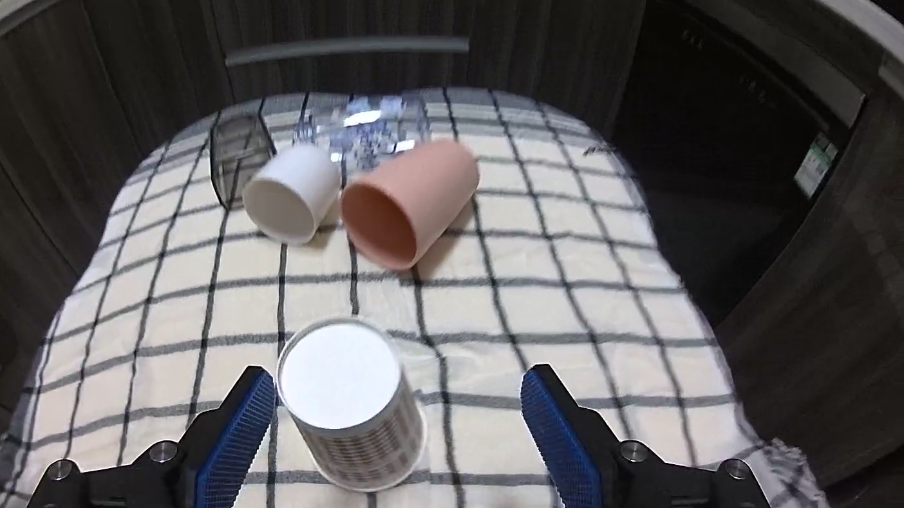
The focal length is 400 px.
**Question:** What is the depth of the paper cup located at (343, 386) relative to the white cup located at (289, 197), as seen from the camera: closer or farther?
**Answer:** closer

**Question:** Assess: is the pink cup located at (411, 194) too wide for a finger spread of 4.5 in?
**Answer:** nope

**Question:** Say right or left: which way should the white cup located at (289, 197) move to be centred horizontally in this photo?
**Answer:** right

**Question:** In this wrist-camera image, is the paper cup located at (343, 386) farther from the camera than the pink cup located at (411, 194) or closer to it?
**Answer:** closer

